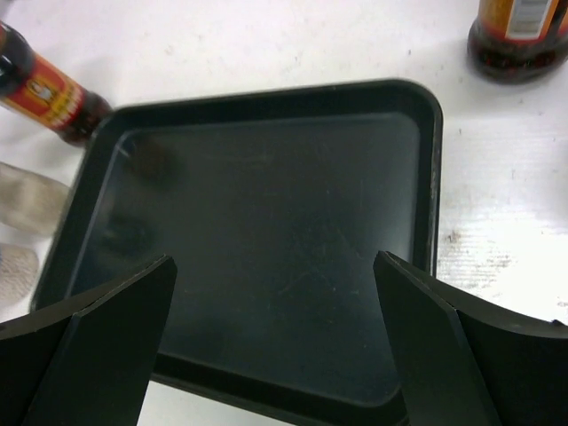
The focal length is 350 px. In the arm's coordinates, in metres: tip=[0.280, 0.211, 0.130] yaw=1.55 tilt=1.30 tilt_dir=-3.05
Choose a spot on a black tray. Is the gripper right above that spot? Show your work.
Black tray: pixel (272, 194)
Where the gripper would land: (338, 300)
Error right in the picture: about -0.048 m
Error up in the picture: about 0.089 m
Picture right, in the arm's axes = (cos(yaw), sin(yaw)) = (cos(1.55), sin(1.55)) = (0.021, 1.000)
Picture up, in the arm's axes = (-sin(yaw), cos(yaw)) = (-1.000, 0.021)
Move = error right * picture right + error up * picture up = -0.048 * (0.021, 1.000) + 0.089 * (-1.000, 0.021) = (-0.090, -0.046) m
Target = tip + move = (0.280, 0.211) + (-0.090, -0.046) = (0.190, 0.165) m
Length of the move = sqrt((-0.090)^2 + (-0.046)^2) = 0.101 m
Lined up (within 0.02 m)? 0.101 >= 0.02, so no
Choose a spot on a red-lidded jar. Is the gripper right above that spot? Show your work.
Red-lidded jar: pixel (36, 89)
Where the gripper would land: (338, 300)
Error right in the picture: about -0.249 m
Error up in the picture: about 0.198 m
Picture right, in the arm's axes = (cos(yaw), sin(yaw)) = (cos(1.55), sin(1.55)) = (0.021, 1.000)
Picture up, in the arm's axes = (-sin(yaw), cos(yaw)) = (-1.000, 0.021)
Move = error right * picture right + error up * picture up = -0.249 * (0.021, 1.000) + 0.198 * (-1.000, 0.021) = (-0.203, -0.245) m
Target = tip + move = (0.280, 0.211) + (-0.203, -0.245) = (0.077, -0.034) m
Length of the move = sqrt((-0.203)^2 + (-0.245)^2) = 0.318 m
Lined up (within 0.02 m)? 0.318 >= 0.02, so no
